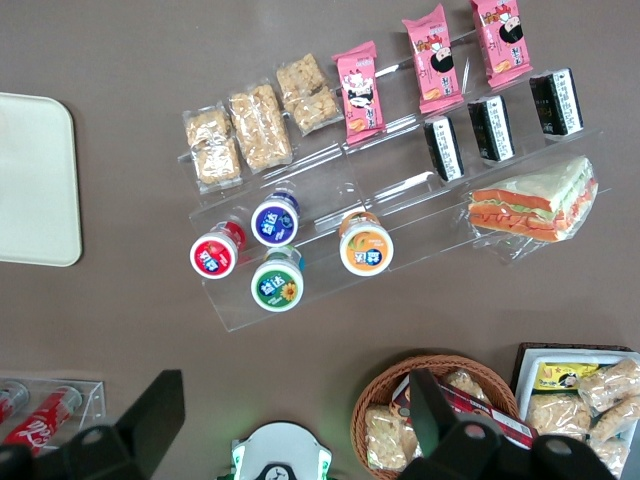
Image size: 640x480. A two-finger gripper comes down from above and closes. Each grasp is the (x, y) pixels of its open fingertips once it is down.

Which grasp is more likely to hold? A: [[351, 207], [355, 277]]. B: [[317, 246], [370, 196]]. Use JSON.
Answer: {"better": "A", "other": "slips"}

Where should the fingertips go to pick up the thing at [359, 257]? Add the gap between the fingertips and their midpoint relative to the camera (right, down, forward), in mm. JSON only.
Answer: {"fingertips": [[331, 254], [396, 231]], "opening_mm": 76, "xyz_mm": [43, 2, 425]}

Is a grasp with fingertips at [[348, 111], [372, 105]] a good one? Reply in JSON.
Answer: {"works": false, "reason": "too_narrow"}

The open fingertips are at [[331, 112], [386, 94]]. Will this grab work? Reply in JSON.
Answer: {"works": true}

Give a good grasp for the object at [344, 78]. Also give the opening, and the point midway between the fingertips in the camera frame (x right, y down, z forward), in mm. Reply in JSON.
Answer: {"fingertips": [[335, 103], [382, 95]], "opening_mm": 67, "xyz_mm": [49, -199, 541]}

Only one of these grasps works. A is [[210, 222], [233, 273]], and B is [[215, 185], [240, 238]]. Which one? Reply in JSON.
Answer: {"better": "A", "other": "finger_hits_object"}

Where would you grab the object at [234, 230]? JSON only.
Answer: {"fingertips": [[205, 219], [228, 280]]}

